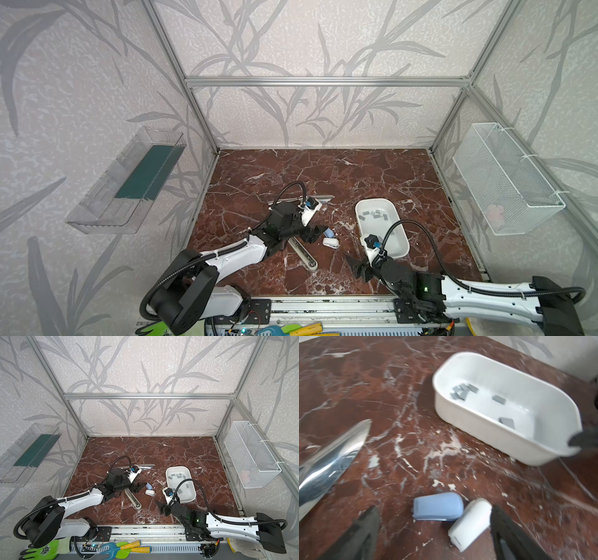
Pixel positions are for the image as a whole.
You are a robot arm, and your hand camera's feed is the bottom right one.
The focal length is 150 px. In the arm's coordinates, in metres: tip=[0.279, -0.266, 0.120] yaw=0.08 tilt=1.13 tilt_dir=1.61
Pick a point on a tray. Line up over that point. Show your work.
Tray: pixel (504, 433)
Going straight down, the gripper lands at: (424, 532)
Offset right in the picture ≈ 0.113 m
Offset up in the picture ≈ 0.112 m
Picture right, in the arm's axes = (cos(yaw), sin(yaw)) = (cos(0.08), sin(0.08)) = (0.997, 0.080)
Picture up, in the arm's axes = (-sin(yaw), cos(yaw)) = (-0.080, 0.997)
Move = offset right · picture right + offset up · picture up = 0.113 · (0.997, 0.080) + 0.112 · (-0.080, 0.997) = (0.104, 0.121) m
Target = tip + move = (0.279, -0.266) + (0.104, 0.121) = (0.383, -0.145) m
Distance to move = √(0.104² + 0.121²) = 0.160 m
Lined up to begin with (within 0.02 m)? 0.160 ≥ 0.02, so no
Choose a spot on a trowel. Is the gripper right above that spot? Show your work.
Trowel: pixel (321, 464)
Going straight down, the gripper lands at: (424, 532)
Offset right in the picture ≈ -0.142 m
Offset up in the picture ≈ 0.070 m
Picture right, in the arm's axes = (cos(yaw), sin(yaw)) = (cos(0.08), sin(0.08)) = (0.997, 0.080)
Picture up, in the arm's axes = (-sin(yaw), cos(yaw)) = (-0.080, 0.997)
Move = offset right · picture right + offset up · picture up = -0.142 · (0.997, 0.080) + 0.070 · (-0.080, 0.997) = (-0.147, 0.058) m
Target = tip + move = (0.279, -0.266) + (-0.147, 0.058) = (0.132, -0.208) m
Distance to move = √((-0.147)² + 0.058²) = 0.158 m
Lined up (within 0.02 m)? 0.158 ≥ 0.02, so no
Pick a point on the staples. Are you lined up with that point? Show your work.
Staples: pixel (461, 391)
Going straight down, the gripper lands at: (424, 532)
Offset right in the picture ≈ 0.074 m
Offset up in the picture ≈ 0.251 m
Picture right, in the arm's axes = (cos(yaw), sin(yaw)) = (cos(0.08), sin(0.08)) = (0.997, 0.080)
Picture up, in the arm's axes = (-sin(yaw), cos(yaw)) = (-0.080, 0.997)
Move = offset right · picture right + offset up · picture up = 0.074 · (0.997, 0.080) + 0.251 · (-0.080, 0.997) = (0.054, 0.256) m
Target = tip + move = (0.279, -0.266) + (0.054, 0.256) = (0.333, -0.010) m
Distance to move = √(0.054² + 0.256²) = 0.262 m
Lined up (within 0.02 m)? 0.262 ≥ 0.02, so no
